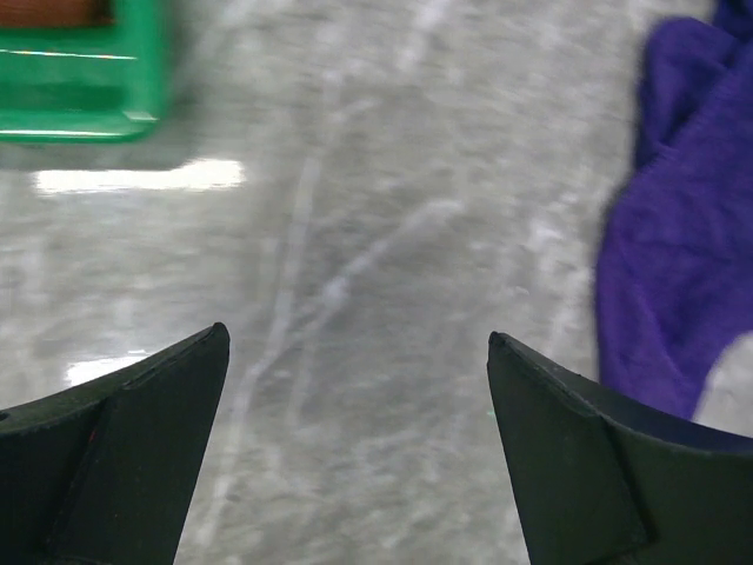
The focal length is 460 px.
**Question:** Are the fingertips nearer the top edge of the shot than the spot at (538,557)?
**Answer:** yes

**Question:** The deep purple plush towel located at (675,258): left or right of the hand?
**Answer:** right

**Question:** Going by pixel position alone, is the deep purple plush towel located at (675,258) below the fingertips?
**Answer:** no

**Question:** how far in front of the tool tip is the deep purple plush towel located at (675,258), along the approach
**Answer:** 12.7 centimeters

